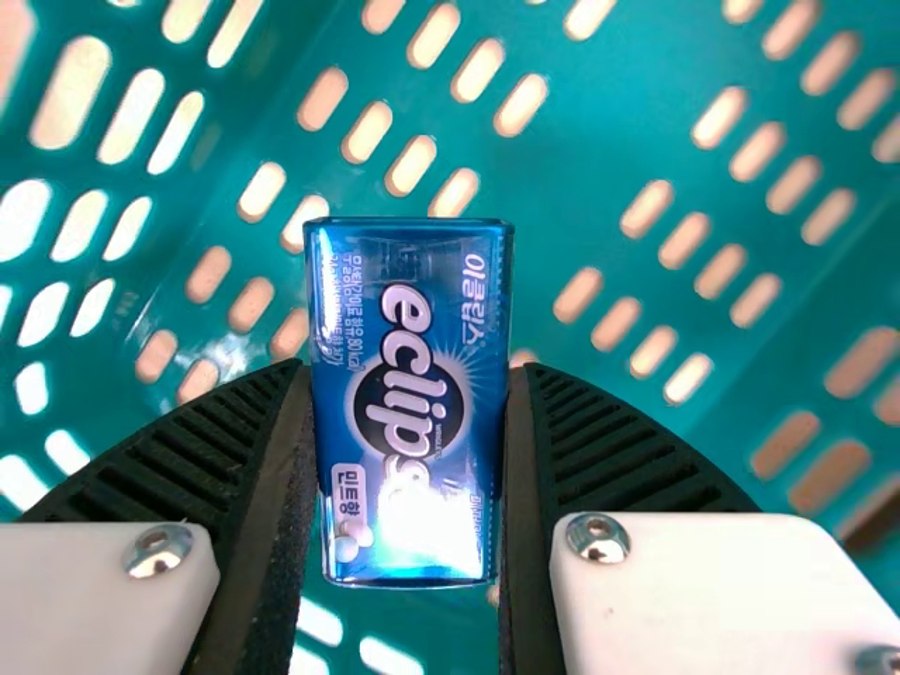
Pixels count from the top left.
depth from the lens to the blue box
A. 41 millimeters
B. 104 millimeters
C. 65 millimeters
B. 104 millimeters
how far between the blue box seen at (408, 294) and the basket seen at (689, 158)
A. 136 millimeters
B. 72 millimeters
A. 136 millimeters
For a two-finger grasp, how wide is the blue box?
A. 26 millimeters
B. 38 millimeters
B. 38 millimeters
